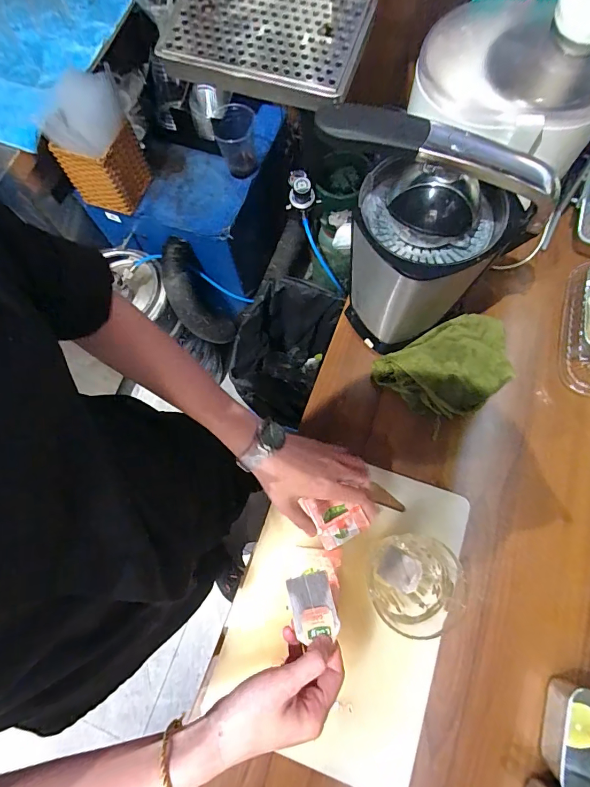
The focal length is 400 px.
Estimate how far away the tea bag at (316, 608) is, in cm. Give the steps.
Opposite edges: (315, 570), (333, 641)
True size ≈ 6.6 cm
Size in the image = √((333 - 315)² + (641 - 570)²) = 73 px
Distance from the camera = focal length × true size / size in the image = 400 × 6.6 / 73 = 36.2 cm
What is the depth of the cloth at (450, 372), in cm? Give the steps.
Opposite edges: (380, 386), (499, 320)
True size ≈ 19.5 cm
Size in the image = √((499 - 380)² + (386 - 320)²) = 136 px
Distance from the camera = focal length × true size / size in the image = 400 × 19.5 / 136 = 57.4 cm
